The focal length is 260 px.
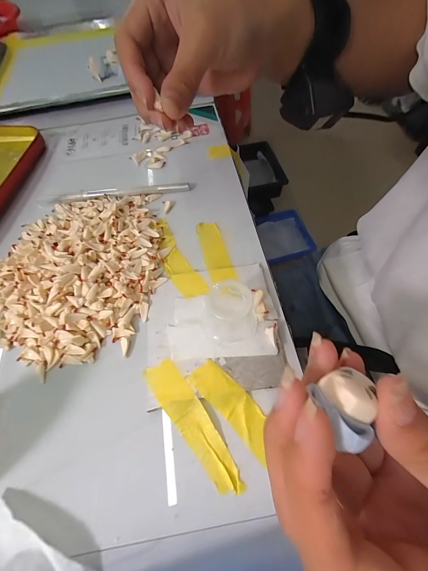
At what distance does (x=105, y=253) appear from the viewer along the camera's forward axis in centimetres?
20.9

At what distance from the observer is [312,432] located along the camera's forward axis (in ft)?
0.26

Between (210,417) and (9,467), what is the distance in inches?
4.71

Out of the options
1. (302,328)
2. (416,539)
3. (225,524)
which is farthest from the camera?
(302,328)

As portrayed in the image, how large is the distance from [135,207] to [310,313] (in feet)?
0.79

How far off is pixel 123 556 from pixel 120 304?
0.14 meters

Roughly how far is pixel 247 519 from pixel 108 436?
0.09 metres

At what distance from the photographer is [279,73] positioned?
0.21 meters

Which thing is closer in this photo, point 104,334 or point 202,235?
point 104,334

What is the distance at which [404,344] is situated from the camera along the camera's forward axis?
8.79 inches

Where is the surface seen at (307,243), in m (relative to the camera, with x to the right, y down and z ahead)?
(0.395, -0.179, 1.104)

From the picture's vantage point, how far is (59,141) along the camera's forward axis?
0.31m

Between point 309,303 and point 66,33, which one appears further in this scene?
point 66,33

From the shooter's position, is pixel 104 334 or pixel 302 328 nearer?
pixel 104 334

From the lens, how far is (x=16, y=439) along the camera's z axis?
0.520ft

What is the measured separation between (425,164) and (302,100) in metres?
0.12

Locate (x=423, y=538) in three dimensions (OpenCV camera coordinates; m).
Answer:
(0.072, 0.086, 0.089)

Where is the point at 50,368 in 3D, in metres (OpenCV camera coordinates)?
(-0.111, 0.056, 0.176)

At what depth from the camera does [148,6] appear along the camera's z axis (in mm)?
165

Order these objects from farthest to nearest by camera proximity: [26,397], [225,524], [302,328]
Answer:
[302,328] > [26,397] > [225,524]

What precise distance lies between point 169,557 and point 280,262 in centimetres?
99.3

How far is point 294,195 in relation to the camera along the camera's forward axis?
51.23 inches

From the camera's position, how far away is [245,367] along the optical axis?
0.17 m
